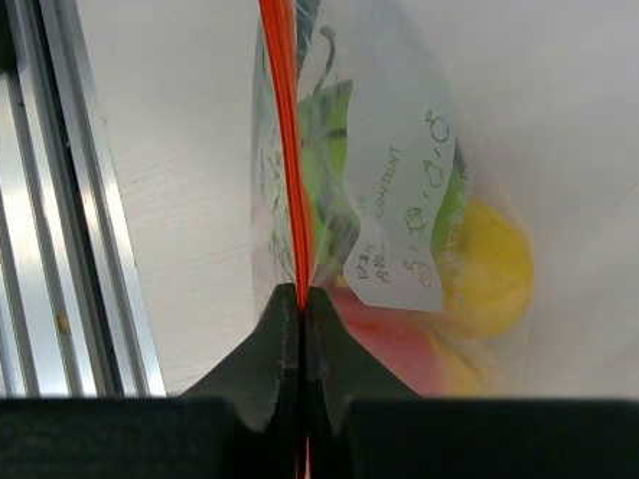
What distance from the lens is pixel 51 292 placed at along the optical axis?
1.242ft

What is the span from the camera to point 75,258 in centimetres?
37.9

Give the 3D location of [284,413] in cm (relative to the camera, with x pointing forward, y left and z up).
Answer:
(7.0, 0.4, -2.1)

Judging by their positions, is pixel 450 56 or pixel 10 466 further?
pixel 450 56

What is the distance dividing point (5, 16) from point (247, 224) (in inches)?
9.26

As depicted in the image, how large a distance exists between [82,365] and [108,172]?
13.0cm

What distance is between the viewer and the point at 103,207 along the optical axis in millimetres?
381

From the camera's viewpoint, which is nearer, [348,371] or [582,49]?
[348,371]

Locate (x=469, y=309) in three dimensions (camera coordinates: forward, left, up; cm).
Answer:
(28.3, -7.5, -3.5)

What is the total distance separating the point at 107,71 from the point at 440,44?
230 mm

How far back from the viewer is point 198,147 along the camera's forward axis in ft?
1.24

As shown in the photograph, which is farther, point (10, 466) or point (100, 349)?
point (100, 349)

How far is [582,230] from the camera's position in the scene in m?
0.35

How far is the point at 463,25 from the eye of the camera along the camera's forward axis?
1.209 ft

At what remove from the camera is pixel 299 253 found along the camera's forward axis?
13.3cm

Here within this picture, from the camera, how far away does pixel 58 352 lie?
37.2 cm

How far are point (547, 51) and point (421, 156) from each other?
0.21m
